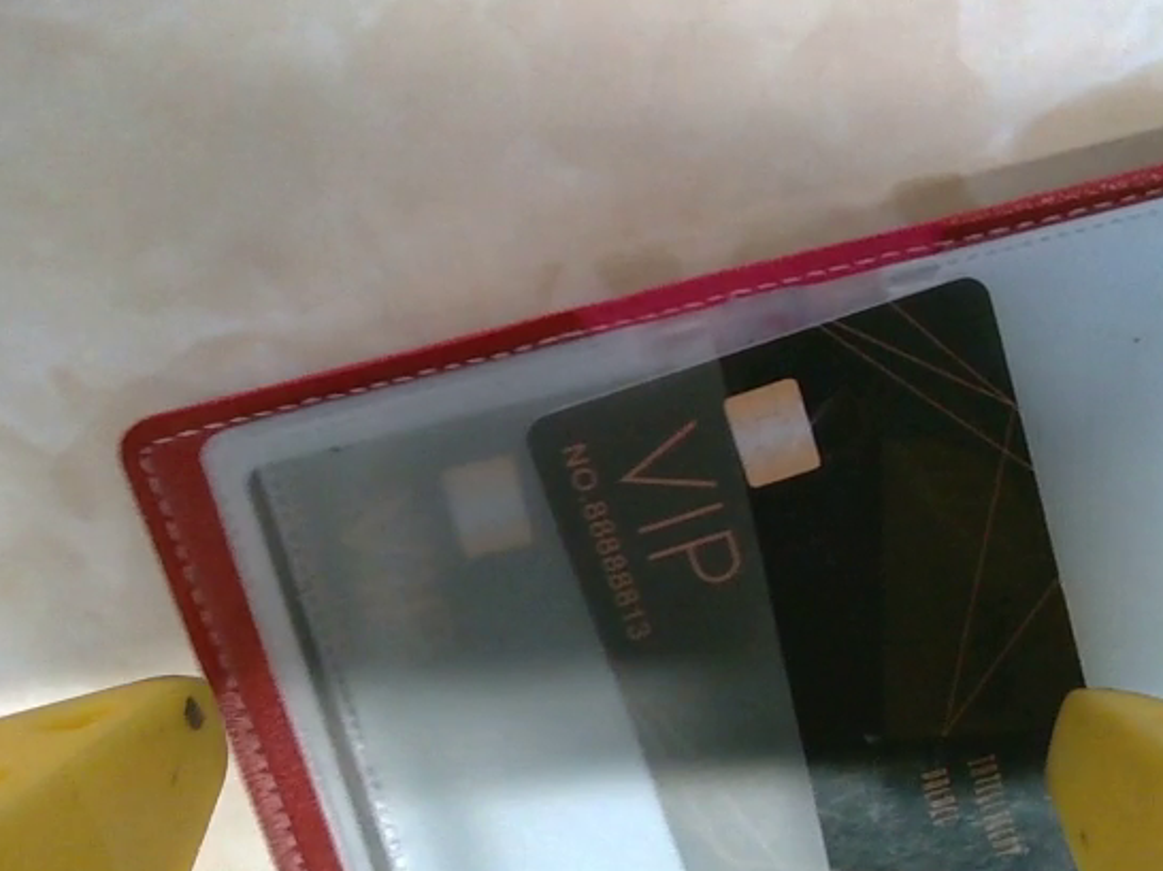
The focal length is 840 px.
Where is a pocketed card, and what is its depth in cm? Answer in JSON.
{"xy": [801, 520], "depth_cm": 10.2}
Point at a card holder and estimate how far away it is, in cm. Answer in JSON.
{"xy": [1157, 297], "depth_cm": 9.8}
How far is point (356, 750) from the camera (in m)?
0.11
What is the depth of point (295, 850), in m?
0.11
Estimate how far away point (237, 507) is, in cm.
10.6
